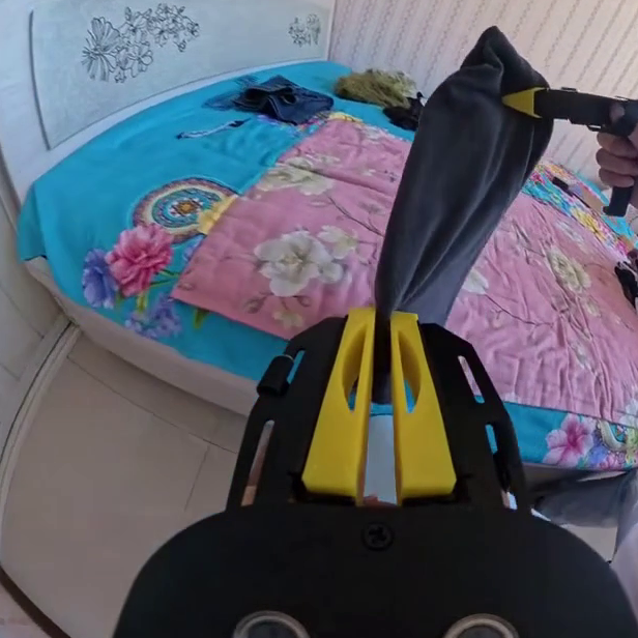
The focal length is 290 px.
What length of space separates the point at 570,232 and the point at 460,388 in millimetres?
982

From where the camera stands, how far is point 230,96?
760mm

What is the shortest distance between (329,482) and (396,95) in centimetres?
142.5

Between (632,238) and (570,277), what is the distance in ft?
2.934

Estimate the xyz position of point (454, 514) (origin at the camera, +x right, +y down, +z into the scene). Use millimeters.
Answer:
(25, 40, 46)

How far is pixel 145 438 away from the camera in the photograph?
2.455ft

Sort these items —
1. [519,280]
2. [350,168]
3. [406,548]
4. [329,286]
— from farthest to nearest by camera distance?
[350,168] → [519,280] → [329,286] → [406,548]

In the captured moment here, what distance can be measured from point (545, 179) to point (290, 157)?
1.172 m

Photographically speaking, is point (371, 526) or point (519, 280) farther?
point (519, 280)

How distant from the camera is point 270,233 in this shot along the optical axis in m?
0.421

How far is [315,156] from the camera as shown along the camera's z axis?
60.0cm

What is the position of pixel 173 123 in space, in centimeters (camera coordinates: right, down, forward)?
(-41.6, -49.7, 63.4)

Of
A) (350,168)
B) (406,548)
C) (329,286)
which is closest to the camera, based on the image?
(406,548)

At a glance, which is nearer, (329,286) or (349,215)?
(329,286)

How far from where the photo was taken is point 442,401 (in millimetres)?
75

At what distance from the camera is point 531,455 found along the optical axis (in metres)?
0.341

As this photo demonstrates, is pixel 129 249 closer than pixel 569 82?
Yes

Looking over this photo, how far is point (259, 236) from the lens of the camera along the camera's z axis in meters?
0.416

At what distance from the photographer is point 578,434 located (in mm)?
329

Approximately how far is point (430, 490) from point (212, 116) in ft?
3.029

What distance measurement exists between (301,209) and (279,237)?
0.262ft

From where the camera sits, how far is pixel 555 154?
132.7cm

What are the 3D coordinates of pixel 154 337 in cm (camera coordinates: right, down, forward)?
(-23.5, 2.6, 38.9)
